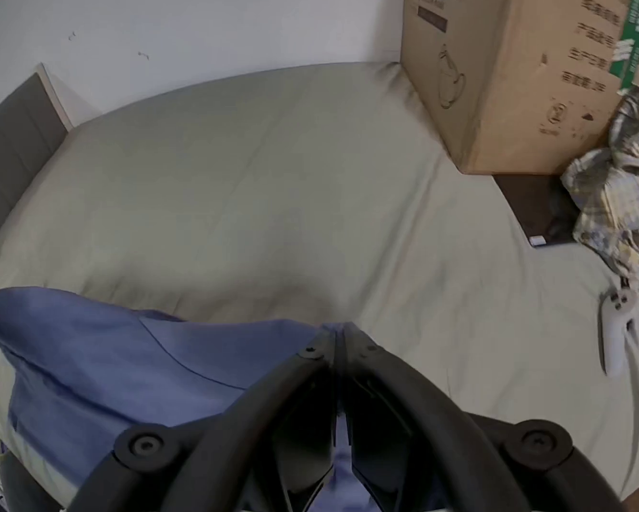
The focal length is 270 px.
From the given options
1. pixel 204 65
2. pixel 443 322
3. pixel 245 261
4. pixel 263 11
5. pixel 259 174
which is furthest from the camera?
pixel 204 65

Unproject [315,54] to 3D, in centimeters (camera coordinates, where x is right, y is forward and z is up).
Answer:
(-2.5, 72.5, 64.9)

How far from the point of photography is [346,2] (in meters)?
0.573

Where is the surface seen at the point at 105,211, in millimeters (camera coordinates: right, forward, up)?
(-398, 405, 65)

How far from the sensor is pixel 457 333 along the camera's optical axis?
301 mm

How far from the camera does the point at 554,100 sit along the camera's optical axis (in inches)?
10.84

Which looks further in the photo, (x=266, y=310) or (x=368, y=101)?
(x=368, y=101)

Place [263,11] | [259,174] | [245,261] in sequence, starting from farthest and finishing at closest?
[263,11] > [259,174] > [245,261]

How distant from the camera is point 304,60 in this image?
0.744 meters

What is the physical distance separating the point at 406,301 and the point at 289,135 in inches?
15.82

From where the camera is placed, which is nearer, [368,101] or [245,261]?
[245,261]

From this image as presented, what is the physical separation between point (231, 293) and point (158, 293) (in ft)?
0.344

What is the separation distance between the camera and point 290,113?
57.8 centimetres

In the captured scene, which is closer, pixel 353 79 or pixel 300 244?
pixel 300 244

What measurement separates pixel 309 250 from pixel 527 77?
1.356 feet

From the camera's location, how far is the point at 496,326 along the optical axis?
11.83 inches

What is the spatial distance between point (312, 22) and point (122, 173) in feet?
2.277

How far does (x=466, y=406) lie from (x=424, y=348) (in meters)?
0.086

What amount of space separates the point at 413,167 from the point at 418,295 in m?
0.263

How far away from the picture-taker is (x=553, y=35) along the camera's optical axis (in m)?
0.190

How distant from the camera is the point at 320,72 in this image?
0.740 m

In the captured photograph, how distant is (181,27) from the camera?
0.599 metres

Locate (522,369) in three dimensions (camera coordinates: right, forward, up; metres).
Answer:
(0.249, 0.266, -0.155)
